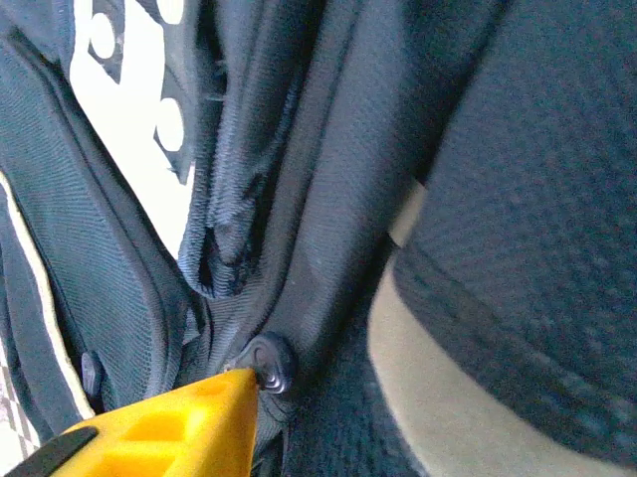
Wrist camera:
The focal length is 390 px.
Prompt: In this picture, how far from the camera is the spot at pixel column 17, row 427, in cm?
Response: 43 cm

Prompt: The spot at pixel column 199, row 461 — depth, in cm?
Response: 6 cm

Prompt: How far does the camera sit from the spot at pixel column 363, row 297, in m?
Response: 0.09 m

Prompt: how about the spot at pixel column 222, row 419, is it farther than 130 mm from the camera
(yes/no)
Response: No

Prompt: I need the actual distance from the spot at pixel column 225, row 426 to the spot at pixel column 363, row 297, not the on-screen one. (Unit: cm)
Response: 4 cm

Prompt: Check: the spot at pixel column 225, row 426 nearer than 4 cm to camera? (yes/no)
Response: No

